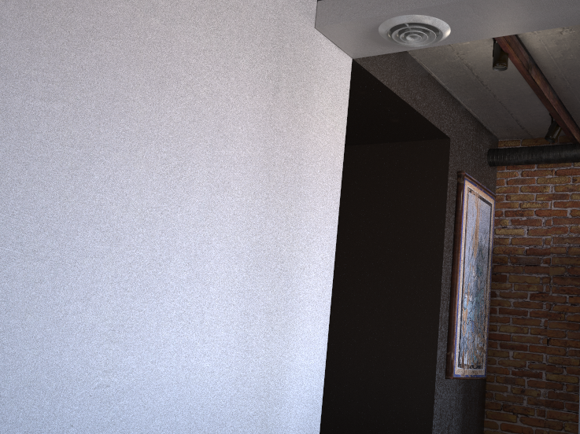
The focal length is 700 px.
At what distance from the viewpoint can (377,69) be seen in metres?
3.95

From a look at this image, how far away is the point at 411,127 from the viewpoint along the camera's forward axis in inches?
188

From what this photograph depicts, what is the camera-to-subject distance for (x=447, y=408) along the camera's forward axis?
15.9 ft

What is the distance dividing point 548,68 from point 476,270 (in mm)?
1590

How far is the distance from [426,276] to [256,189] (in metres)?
2.24

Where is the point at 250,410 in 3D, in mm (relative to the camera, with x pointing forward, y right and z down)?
(2906, -165, 809)

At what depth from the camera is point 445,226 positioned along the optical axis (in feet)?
15.9

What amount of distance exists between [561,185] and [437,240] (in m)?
1.40

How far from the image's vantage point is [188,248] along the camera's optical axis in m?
2.58

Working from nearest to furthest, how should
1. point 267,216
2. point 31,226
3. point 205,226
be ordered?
1. point 31,226
2. point 205,226
3. point 267,216

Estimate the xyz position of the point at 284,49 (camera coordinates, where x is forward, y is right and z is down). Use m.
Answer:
(3.14, -0.03, -0.75)

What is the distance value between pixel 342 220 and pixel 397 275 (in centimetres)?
62

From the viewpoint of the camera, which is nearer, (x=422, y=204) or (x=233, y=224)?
(x=233, y=224)

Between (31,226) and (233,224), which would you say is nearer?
(31,226)

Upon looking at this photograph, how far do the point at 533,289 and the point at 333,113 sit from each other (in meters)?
2.84

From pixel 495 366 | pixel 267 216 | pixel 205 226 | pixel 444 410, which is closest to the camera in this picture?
pixel 205 226

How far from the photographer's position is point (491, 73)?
453 cm

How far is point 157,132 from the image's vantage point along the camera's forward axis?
8.02ft

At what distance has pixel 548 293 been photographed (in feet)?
17.9

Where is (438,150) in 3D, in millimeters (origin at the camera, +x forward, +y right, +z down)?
(4974, 1051, -470)

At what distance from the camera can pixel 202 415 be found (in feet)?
8.68

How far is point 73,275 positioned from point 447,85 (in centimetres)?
337

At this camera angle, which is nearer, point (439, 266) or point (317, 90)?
point (317, 90)
